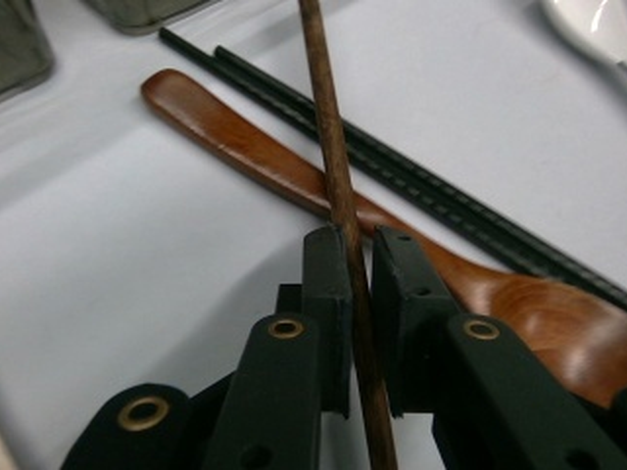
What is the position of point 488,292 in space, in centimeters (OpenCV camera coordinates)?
(4.6, 1.5, 11.0)

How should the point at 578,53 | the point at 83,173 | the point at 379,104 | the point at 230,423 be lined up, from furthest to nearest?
the point at 578,53
the point at 379,104
the point at 83,173
the point at 230,423

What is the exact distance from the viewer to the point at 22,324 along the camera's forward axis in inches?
3.93

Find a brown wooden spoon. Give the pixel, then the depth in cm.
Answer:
[247, 147], 12.6 cm

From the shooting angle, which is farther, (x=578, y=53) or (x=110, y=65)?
(x=578, y=53)

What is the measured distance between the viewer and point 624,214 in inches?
5.85

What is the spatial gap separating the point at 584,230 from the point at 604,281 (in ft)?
0.067

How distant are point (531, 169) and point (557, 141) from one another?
0.069ft

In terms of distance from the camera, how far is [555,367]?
98 millimetres

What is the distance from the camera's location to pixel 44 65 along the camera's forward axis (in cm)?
12.9

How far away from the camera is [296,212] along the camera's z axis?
12.6 centimetres

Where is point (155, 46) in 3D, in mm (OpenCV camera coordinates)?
(-55, -66, 147)

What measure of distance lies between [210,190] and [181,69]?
0.164ft

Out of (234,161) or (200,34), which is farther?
(200,34)

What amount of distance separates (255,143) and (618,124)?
0.491ft

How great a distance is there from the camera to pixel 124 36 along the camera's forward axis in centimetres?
14.7

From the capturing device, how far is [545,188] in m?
0.148

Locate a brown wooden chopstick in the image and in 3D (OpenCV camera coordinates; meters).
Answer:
(336, 147), at (0.006, -0.024, 0.117)

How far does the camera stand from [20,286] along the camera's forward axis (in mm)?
104
